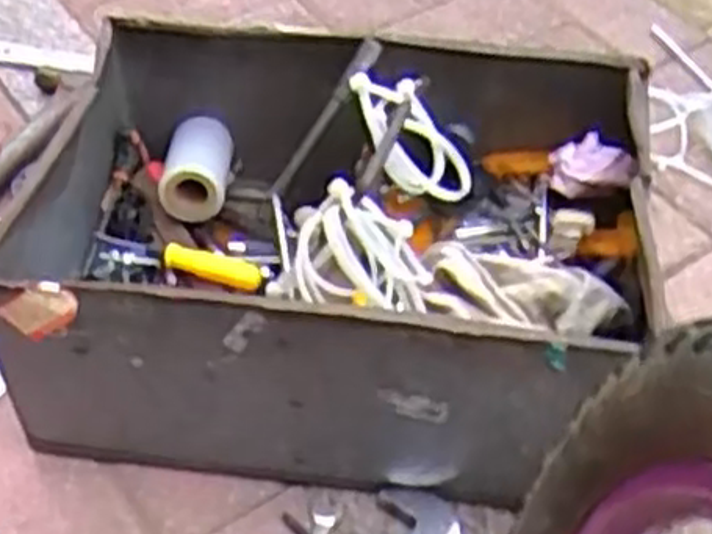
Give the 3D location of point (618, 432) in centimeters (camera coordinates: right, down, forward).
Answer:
(9.6, 6.0, 38.8)

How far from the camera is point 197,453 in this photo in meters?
0.708

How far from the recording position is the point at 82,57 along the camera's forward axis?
1030 mm

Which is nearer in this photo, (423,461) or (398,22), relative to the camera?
(423,461)

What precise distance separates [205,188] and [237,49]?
106 mm

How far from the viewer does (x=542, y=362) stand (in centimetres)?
58.3

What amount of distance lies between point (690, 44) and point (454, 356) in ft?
1.873

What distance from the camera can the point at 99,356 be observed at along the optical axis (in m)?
0.644

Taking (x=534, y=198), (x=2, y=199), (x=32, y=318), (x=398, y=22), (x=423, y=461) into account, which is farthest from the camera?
(x=398, y=22)

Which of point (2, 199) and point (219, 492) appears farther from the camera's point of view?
point (2, 199)

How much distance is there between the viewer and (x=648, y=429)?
36.3 cm

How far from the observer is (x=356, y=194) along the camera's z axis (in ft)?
2.151

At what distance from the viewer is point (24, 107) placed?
3.262ft

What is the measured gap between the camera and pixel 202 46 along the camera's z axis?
79.6cm

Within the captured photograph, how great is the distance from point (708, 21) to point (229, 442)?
0.652 m

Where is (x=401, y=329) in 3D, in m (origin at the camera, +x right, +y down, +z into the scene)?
(0.025, 0.035, 0.593)

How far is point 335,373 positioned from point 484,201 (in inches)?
8.99

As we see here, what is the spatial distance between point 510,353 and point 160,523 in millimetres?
273

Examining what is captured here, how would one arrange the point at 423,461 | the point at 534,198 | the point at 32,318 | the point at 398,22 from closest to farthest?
the point at 32,318, the point at 423,461, the point at 534,198, the point at 398,22

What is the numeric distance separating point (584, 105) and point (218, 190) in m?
0.279

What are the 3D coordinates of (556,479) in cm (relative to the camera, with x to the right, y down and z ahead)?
(8.3, 8.9, 44.4)

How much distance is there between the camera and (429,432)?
26.21 inches

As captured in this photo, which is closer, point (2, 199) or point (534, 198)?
point (534, 198)
